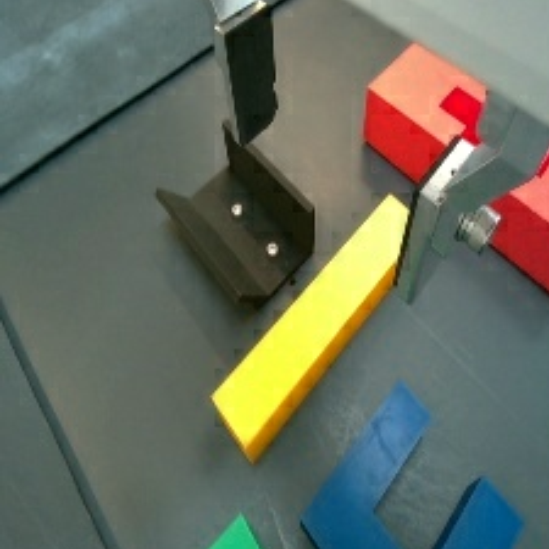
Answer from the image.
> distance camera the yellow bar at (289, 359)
About 27.4 cm
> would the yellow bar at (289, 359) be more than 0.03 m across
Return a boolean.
True
